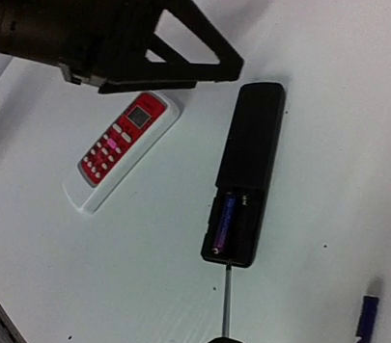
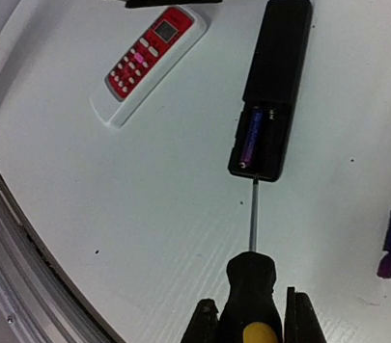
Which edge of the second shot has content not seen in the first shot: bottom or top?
bottom
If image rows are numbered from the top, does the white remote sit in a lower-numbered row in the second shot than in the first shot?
yes
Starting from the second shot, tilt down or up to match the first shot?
up
